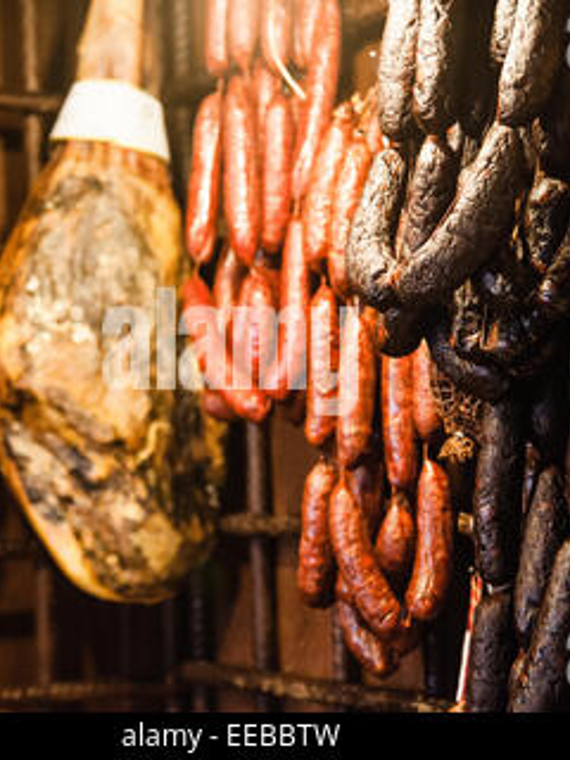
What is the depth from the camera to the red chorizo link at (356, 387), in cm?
295.1
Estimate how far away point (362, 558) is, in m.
2.910
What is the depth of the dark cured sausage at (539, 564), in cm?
232.8
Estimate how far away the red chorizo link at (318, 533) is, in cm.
308.8
